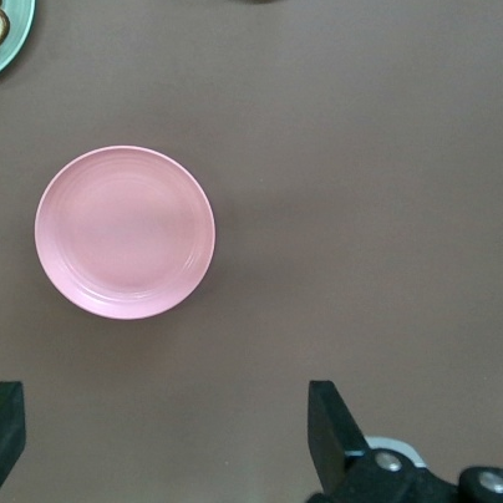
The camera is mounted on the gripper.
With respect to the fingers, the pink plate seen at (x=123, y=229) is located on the left.
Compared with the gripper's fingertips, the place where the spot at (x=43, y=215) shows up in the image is higher.
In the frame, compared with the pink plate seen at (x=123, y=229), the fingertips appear lower.
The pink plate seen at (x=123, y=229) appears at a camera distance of 55.6 cm.
